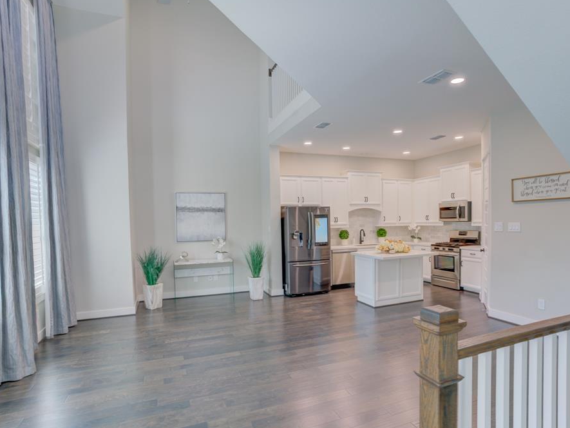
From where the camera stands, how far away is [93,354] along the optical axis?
11.7ft

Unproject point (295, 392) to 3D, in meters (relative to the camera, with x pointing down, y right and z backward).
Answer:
(1.47, 0.09, -2.66)

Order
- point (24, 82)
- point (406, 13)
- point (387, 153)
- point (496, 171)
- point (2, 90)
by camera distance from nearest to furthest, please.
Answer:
point (406, 13)
point (2, 90)
point (24, 82)
point (496, 171)
point (387, 153)

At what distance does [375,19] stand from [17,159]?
3402 millimetres

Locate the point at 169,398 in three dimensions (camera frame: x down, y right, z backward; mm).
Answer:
(1486, -932, -2657)

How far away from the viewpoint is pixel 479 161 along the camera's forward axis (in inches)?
247

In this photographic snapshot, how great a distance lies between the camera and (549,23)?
1.29m

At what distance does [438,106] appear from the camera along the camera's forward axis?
12.9 ft

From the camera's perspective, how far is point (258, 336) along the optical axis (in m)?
3.97

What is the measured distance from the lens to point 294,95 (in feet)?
16.1

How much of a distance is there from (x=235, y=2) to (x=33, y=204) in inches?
137

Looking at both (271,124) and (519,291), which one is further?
(271,124)

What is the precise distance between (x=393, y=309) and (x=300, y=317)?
149 centimetres

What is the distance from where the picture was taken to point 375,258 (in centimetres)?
513

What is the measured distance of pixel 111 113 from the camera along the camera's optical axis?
4.87 metres

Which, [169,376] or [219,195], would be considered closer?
[169,376]

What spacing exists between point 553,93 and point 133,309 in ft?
17.8

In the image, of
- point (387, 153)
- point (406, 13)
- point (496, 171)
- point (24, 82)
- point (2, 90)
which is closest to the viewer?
point (406, 13)

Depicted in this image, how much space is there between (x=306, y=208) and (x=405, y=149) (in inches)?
96.4

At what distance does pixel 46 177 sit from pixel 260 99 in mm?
3902

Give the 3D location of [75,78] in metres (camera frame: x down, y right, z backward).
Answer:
(-1.93, -2.99, -4.74)

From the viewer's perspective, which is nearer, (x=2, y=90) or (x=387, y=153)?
(x=2, y=90)

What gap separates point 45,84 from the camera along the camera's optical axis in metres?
4.05
